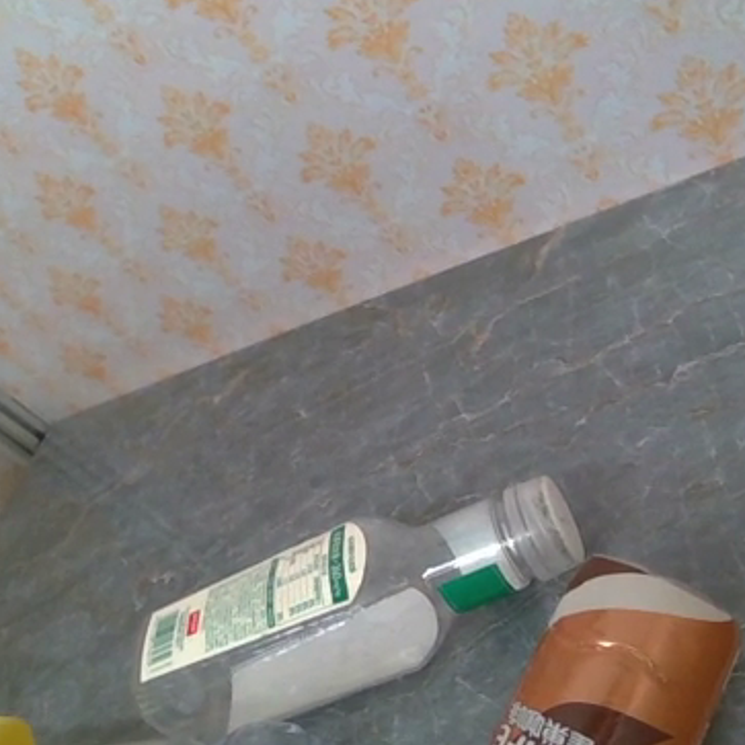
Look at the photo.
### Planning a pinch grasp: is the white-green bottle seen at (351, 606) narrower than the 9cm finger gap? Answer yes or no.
Yes.

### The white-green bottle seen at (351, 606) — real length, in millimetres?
203mm.

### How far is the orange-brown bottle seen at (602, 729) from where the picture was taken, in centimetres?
23.4cm.

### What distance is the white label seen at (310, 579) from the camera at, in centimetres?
33.1cm.

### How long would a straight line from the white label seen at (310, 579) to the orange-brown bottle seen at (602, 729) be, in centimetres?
14.2cm.

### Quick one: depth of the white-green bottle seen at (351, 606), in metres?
0.318m.

